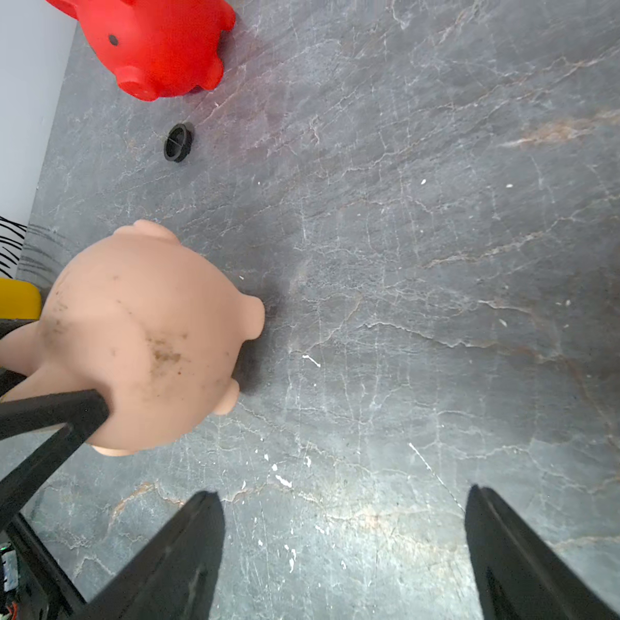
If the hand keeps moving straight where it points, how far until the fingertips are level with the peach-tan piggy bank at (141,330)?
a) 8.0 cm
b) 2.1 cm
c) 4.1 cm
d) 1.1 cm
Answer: a)
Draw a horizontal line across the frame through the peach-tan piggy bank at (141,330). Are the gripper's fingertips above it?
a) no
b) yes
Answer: a)
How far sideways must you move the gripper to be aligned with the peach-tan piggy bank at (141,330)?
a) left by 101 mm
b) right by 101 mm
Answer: a)
